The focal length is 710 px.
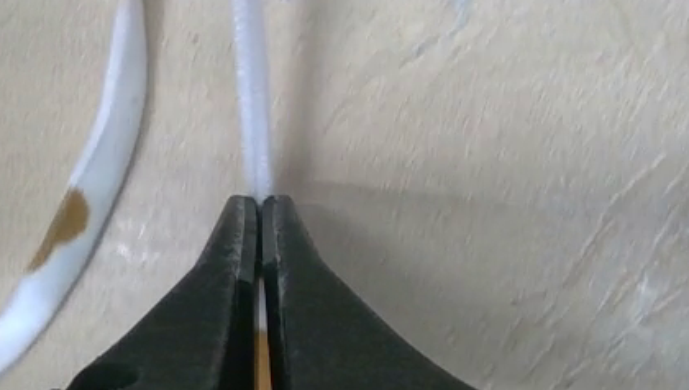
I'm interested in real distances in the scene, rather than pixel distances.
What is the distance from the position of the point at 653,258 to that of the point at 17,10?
0.469 ft

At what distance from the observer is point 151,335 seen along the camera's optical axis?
0.079m

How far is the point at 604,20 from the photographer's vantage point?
0.141 m

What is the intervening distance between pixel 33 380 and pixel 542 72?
0.141m

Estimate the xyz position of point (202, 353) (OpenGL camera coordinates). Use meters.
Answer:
(-0.015, -0.016, -0.071)

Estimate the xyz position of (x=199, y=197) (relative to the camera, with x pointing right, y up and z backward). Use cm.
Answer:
(-3.3, -0.1, -15.7)

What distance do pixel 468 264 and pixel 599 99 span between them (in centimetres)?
4.1

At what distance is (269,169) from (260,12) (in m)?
0.032

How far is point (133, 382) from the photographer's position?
0.066m

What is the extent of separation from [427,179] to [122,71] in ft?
0.225

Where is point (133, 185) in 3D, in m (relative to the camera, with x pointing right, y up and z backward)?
(-0.048, 0.002, -0.157)

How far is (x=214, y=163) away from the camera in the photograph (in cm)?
15.4

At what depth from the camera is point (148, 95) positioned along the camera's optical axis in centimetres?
15.2

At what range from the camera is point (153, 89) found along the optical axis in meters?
0.151

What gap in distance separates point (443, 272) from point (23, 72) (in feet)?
0.335

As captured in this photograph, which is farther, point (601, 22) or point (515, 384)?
point (515, 384)

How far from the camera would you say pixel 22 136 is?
0.156m

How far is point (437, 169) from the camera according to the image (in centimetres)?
15.1

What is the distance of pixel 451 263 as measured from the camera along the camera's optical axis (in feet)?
0.512
